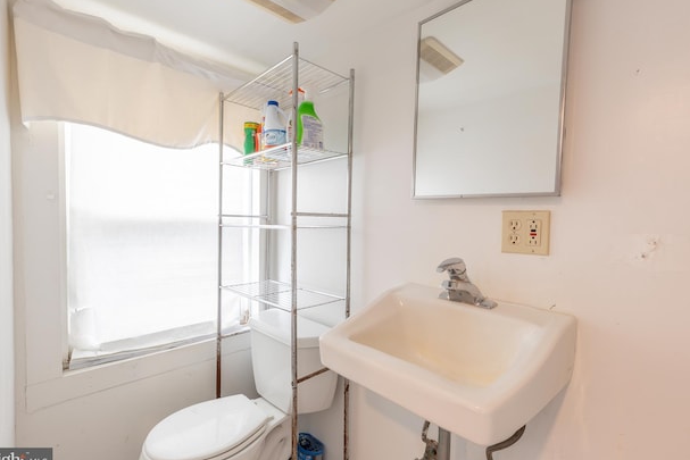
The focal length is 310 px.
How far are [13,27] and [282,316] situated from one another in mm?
1434

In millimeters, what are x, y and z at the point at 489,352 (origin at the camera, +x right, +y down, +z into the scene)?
(396, 338, 848)

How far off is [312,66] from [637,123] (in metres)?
1.08

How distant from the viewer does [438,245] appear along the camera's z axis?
1.05m

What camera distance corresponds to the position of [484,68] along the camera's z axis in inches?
36.6

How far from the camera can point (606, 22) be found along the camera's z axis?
2.47 ft

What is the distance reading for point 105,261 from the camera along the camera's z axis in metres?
1.26

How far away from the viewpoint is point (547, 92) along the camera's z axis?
2.68 feet

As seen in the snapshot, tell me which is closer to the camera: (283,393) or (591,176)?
(591,176)

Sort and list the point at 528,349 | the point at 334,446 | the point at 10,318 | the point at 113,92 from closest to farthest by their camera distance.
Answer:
1. the point at 528,349
2. the point at 10,318
3. the point at 113,92
4. the point at 334,446

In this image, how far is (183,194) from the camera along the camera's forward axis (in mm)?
1473

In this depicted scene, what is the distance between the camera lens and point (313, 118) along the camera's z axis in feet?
3.87

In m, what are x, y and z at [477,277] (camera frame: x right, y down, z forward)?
(0.41, 0.15, 0.96)

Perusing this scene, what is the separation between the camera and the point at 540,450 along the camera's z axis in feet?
2.77

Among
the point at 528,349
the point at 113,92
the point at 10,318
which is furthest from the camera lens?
the point at 113,92

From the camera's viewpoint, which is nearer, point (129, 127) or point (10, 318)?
point (10, 318)

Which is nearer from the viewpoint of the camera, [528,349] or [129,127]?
[528,349]

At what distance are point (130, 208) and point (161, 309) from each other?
484 mm

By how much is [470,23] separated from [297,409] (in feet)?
4.81

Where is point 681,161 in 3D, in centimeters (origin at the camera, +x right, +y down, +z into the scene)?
(72, -15, 67)

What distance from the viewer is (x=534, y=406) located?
2.10 ft

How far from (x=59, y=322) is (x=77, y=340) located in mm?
128

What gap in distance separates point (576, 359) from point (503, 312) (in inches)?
8.1
